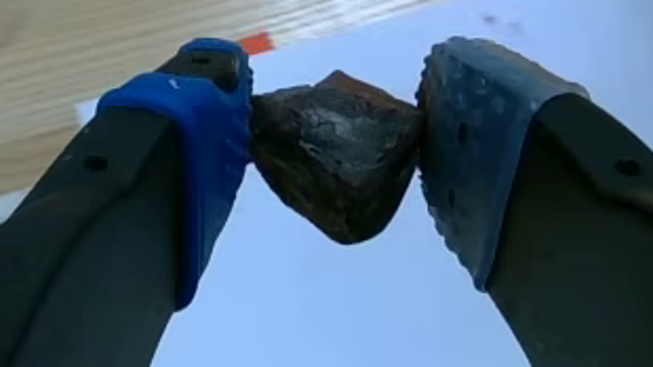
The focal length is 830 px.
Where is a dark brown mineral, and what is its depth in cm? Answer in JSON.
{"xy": [335, 140], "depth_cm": 14.1}
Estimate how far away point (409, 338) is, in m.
0.285
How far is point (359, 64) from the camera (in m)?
0.320
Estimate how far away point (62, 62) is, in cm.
32.1
